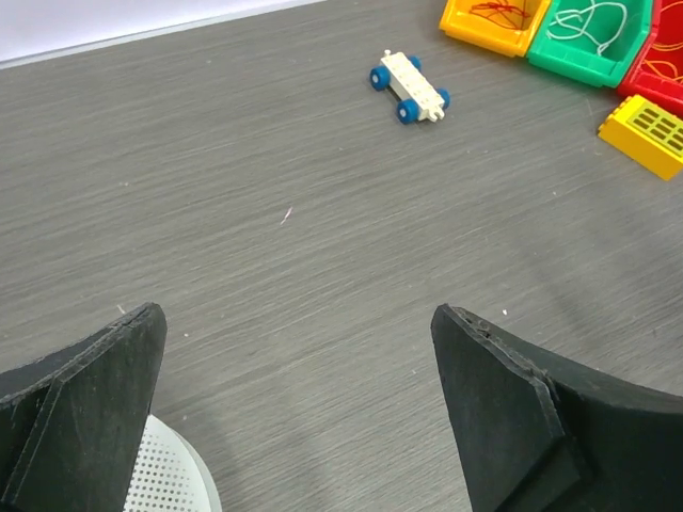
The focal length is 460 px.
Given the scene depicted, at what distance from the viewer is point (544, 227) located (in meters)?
0.52

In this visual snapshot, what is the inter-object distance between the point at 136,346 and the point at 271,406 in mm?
295

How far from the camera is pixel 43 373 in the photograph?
8.4cm

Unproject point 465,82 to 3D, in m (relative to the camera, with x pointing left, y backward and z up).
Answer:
(-0.162, -0.615, 0.228)

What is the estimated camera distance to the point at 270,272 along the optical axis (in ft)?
1.48

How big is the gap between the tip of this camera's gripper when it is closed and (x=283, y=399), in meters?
0.27

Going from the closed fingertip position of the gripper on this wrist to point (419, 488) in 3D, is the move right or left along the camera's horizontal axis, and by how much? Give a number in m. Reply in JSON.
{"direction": "right", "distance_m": 0.076}

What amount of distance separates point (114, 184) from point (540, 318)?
0.46m

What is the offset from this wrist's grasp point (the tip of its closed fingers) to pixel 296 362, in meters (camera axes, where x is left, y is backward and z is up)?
(0.029, -0.264, -0.077)

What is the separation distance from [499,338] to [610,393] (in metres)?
0.04

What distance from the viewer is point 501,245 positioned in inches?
19.68

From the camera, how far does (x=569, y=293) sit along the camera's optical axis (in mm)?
482

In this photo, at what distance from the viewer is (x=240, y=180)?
1.636ft

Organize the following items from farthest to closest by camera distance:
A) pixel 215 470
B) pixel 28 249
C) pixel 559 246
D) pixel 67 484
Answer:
pixel 559 246
pixel 28 249
pixel 215 470
pixel 67 484

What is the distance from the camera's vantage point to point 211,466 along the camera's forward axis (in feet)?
1.20

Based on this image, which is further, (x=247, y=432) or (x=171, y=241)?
(x=171, y=241)

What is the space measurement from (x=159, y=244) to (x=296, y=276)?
0.462 ft

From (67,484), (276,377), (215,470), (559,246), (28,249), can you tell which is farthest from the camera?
(559,246)

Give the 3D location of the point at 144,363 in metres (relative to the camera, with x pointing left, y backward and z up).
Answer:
(0.055, -0.124, -0.030)

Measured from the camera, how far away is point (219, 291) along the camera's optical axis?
43.5 centimetres

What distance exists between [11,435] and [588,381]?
0.10 meters

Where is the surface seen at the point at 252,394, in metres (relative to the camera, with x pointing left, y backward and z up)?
(0.078, -0.396, -0.120)

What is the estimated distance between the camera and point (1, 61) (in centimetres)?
55.3

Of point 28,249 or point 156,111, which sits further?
point 156,111

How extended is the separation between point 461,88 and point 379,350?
1.234 feet

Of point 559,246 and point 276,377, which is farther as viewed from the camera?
point 559,246

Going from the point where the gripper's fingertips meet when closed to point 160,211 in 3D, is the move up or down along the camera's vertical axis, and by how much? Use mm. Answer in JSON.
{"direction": "up", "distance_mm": 65}
